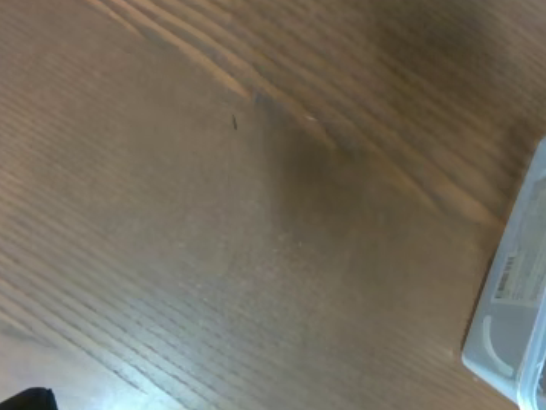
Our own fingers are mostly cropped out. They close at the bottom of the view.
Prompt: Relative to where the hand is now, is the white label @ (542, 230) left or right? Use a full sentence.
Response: To grasp the white label @ (542, 230), the jaws have to slide right.

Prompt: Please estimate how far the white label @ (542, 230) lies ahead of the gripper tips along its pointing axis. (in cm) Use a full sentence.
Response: Counting only the direction the gripper points, the white label @ (542, 230) is ahead of the jaw tips by 16.0 cm.

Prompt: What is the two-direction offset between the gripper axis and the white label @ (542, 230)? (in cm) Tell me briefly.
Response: You'd move 11.0 cm to the right and 4.0 cm down.

